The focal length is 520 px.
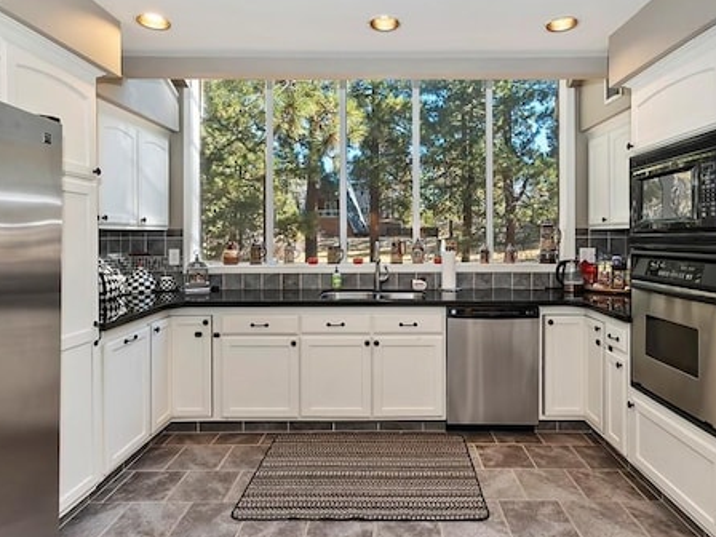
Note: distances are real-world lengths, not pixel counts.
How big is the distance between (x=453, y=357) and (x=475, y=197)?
147 cm

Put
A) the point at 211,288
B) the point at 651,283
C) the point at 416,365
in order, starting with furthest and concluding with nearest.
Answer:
1. the point at 211,288
2. the point at 416,365
3. the point at 651,283

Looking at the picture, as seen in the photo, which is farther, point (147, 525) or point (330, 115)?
point (330, 115)

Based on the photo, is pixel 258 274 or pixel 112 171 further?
pixel 258 274

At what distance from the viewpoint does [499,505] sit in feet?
8.25

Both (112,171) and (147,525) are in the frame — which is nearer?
(147,525)

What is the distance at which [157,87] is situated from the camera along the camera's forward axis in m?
3.81

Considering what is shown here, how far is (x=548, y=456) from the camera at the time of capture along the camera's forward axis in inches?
121

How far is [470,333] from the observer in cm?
340

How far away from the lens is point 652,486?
2565 mm

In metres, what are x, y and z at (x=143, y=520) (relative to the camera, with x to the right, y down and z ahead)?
(-0.99, 1.17, 2.54)

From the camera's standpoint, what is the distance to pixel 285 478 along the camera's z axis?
2874mm

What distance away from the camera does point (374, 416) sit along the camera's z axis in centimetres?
348

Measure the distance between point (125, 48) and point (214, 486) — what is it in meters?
2.58

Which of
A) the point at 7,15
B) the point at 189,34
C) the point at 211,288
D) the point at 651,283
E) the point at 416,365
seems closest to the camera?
the point at 7,15

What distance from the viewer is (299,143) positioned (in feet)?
14.2

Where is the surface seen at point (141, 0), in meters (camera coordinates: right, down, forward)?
(-1.04, -1.29, 2.53)

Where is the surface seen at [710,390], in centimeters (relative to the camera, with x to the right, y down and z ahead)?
(144, 50, 201)

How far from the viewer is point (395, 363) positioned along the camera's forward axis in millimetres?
3461

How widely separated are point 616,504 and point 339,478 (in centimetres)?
141

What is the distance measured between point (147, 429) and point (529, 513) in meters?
2.25

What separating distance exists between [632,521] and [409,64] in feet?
9.02

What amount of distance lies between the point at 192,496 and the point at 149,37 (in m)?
2.51
